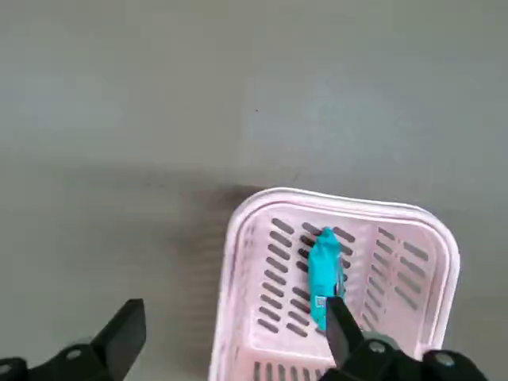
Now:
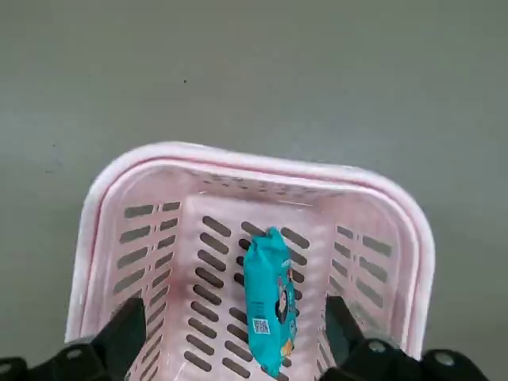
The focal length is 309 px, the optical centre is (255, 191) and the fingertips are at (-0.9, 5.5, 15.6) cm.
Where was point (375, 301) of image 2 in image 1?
[414, 289]
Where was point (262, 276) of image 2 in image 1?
[323, 266]
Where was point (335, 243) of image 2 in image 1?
[377, 240]
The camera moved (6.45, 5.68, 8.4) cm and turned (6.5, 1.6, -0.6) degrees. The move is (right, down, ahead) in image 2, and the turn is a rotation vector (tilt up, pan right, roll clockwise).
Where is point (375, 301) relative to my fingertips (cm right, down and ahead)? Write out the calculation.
Same point in image 1: (414, 289)
Lens distortion: small
Corrected for the turn = (414, 289) rotated by (-6.5, -1.6, 0.6) degrees = (409, 329)
Shift in x = 409 - 375 = 34 px
Pixels from centre = 409 - 255 = 154 px
Depth = (focal length * move right - pixels from centre * move ahead) / shift = (309 * 6.45 - 154 * 8.4) / 34 = (1993.05 - 1293.6) / 34 = 699.45 / 34 = 20.6 cm
Right of the camera = (x - centre x) * depth / focal length = (375 - 255) * 20.6 / 309 = 8.0 cm
Down from the camera = (y - centre y) * depth / focal length = (301 - 191) * 20.6 / 309 = 7.3 cm
Offset = (right, down, depth) - fingertips = (8.0, 7.3, 20.6) - (-0.9, 5.5, 15.6) = (8.9, 1.8, 5.0) cm
Between the fingers? no
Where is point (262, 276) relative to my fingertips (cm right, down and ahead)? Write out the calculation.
Same point in image 1: (323, 266)
Lens distortion: small
Corrected for the turn = (323, 266) rotated by (-6.5, -1.6, 0.6) degrees = (315, 304)
Shift in x = 315 - 262 = 53 px
Pixels from centre = 315 - 255 = 60 px
Depth = (focal length * move right - pixels from centre * move ahead) / shift = (309 * 6.45 - 60 * 8.4) / 53 = (1993.05 - 504) / 53 = 1489.05 / 53 = 28.1 cm
Right of the camera = (x - centre x) * depth / focal length = (262 - 255) * 28.1 / 309 = 0.6 cm
Down from the camera = (y - centre y) * depth / focal length = (276 - 191) * 28.1 / 309 = 7.7 cm
Offset = (right, down, depth) - fingertips = (0.6, 7.7, 28.1) - (-0.9, 5.5, 15.6) = (1.5, 2.2, 12.5) cm
Between the fingers? no
